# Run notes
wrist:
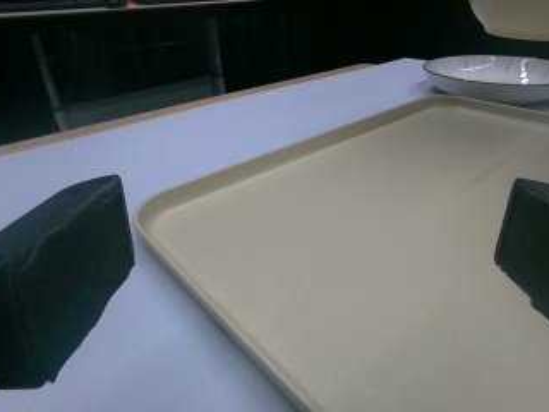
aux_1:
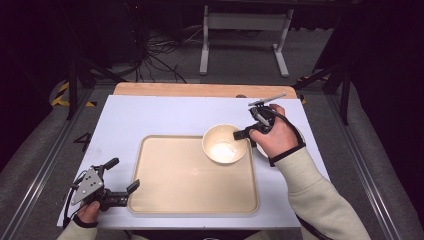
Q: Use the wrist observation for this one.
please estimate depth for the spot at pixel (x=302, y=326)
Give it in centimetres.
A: About 16.5 cm.
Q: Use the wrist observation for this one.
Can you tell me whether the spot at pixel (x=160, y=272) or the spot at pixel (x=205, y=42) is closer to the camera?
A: The spot at pixel (x=160, y=272).
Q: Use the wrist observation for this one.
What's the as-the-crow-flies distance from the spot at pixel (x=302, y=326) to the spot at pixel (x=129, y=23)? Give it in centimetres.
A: About 115.0 cm.
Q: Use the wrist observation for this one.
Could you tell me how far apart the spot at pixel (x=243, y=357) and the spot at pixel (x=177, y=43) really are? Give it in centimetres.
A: About 179.7 cm.
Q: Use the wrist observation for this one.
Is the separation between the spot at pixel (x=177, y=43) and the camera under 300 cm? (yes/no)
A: Yes.
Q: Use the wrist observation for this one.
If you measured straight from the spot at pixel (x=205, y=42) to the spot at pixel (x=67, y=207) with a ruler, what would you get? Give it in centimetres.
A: About 187.2 cm.
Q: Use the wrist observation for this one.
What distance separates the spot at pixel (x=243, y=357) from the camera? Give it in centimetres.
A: About 15.4 cm.
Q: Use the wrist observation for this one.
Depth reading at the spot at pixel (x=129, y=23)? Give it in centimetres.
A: About 106.8 cm.
